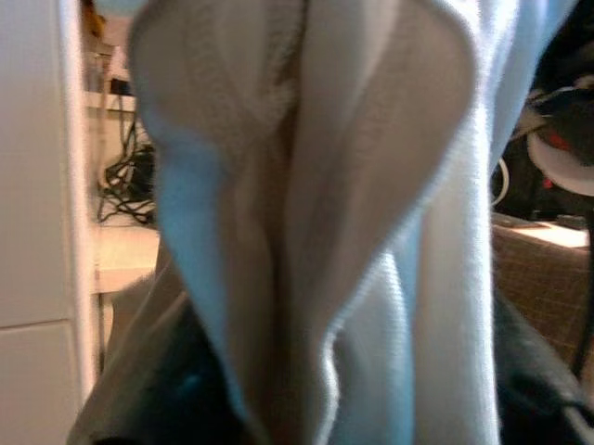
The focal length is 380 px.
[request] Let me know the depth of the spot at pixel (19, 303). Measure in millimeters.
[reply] 257
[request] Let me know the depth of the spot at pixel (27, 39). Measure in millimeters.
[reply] 221
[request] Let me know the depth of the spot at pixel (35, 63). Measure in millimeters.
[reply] 226
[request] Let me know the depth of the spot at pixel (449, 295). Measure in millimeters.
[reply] 56
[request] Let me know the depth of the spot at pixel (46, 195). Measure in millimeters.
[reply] 246
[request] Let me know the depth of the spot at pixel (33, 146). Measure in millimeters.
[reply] 235
